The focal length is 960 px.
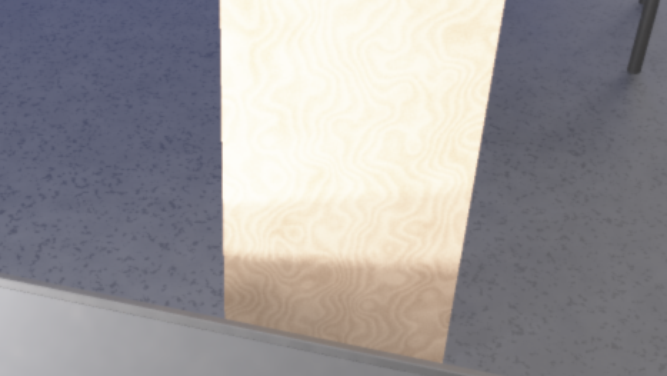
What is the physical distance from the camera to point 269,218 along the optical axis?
32.49 inches

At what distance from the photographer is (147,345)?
0.769 meters

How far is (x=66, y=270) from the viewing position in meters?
1.456

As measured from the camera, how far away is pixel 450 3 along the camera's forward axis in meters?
0.725

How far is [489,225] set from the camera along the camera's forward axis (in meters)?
1.620

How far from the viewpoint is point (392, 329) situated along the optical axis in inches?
35.79
